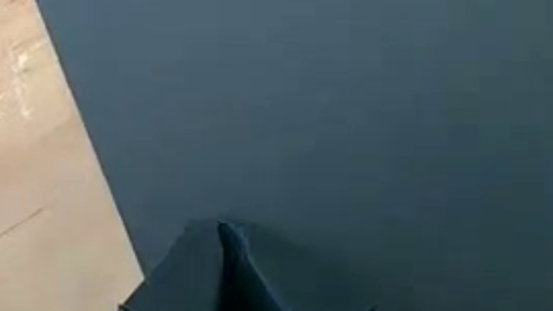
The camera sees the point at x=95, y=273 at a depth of 11.5 centimetres.
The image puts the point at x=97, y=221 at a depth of 11.6 centimetres.
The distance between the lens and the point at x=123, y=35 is 11.9 centimetres.
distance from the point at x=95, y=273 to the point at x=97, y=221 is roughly 0.9 centimetres
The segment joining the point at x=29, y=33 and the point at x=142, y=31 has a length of 2.5 centimetres.
